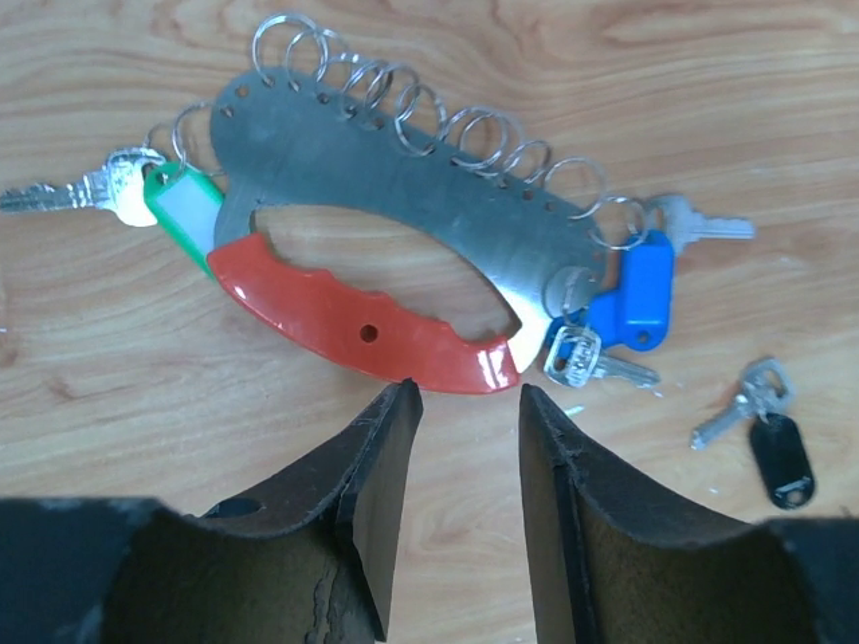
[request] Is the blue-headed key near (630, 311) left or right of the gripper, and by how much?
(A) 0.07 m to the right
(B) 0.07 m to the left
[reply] A
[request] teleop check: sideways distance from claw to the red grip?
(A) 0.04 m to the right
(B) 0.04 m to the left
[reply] B
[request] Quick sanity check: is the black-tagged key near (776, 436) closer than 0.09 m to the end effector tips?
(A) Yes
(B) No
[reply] B
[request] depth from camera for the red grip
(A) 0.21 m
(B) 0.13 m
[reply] A
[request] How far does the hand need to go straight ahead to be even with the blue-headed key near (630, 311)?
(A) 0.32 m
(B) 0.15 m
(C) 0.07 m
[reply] C
